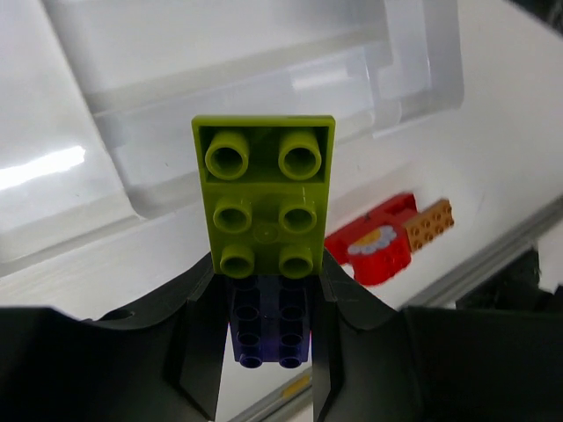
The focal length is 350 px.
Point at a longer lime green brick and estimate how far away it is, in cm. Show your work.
Position in the image: (265, 164)
Opposite edges: (203, 196), (327, 196)
Apparent size = 327 - 203 = 124 px
Real size ~ 3.3 cm
Distance from the camera = focal length * real size / apparent size = 350 * 3.3 / 124 = 9.3 cm
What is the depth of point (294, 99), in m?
0.32
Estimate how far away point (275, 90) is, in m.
0.31
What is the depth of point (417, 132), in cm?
40.6
